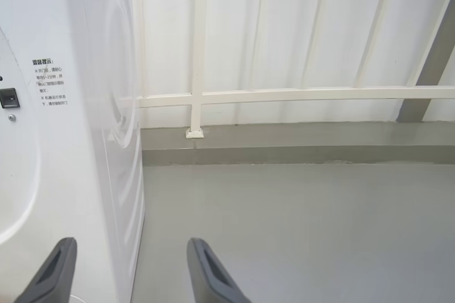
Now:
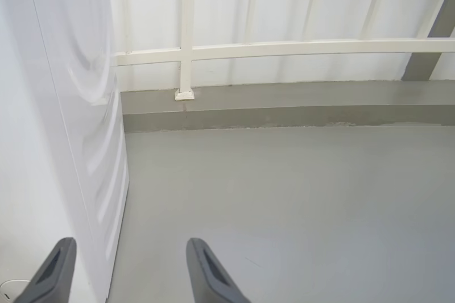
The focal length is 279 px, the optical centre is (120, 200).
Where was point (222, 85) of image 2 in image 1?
[229, 125]
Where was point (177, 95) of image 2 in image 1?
[188, 134]
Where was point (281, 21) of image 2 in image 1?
[281, 71]
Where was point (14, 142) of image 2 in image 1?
[73, 181]
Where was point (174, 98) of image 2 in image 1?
[186, 136]
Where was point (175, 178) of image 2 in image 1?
[187, 209]
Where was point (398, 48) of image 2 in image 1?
[390, 95]
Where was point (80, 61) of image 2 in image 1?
[117, 118]
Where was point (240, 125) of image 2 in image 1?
[245, 162]
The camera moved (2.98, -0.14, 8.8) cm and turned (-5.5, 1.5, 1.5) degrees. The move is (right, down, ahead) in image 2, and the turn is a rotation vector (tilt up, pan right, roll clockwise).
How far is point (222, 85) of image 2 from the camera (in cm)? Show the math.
In image 1: (229, 125)
Lens distortion: small
With the camera's turn undone = (229, 125) rotated by (5.5, -1.5, -1.5) degrees = (222, 94)
Disparity in y = 94 - 85 = 9 px, too small to triangulate
Estimated depth ≈ 108.3 cm
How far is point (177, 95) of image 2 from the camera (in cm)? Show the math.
In image 1: (188, 134)
Lens distortion: small
With the camera's turn undone = (188, 134) rotated by (5.5, -1.5, -1.5) degrees = (180, 104)
Disparity in y = 104 - 95 = 9 px, too small to triangulate
Estimated depth ≈ 100.3 cm
